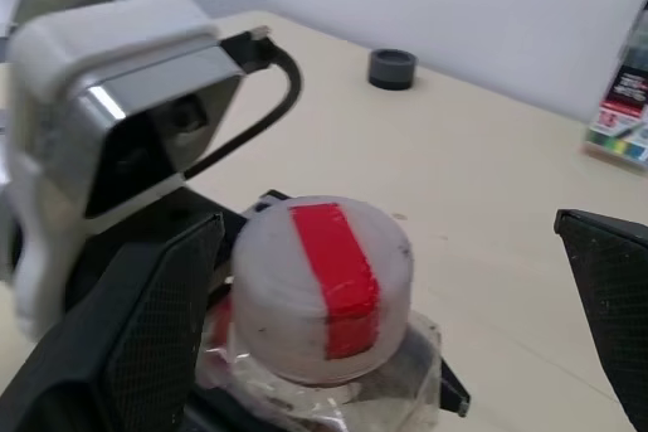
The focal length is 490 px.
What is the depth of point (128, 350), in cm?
6.2
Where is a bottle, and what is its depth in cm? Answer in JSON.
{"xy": [320, 345], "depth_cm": 9.5}
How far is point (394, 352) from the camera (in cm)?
10.8
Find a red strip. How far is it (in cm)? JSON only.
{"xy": [351, 294], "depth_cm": 9.4}
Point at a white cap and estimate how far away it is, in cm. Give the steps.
Position in the image: (324, 263)
Edges: (322, 197), (322, 384)
Size in the image = 384 - 197 = 187 px
Physical size ≈ 4.1 cm
Depth = focal length · physical size / size in the image = 490 · 4.1 / 187 = 10.7 cm
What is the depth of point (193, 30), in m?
0.120
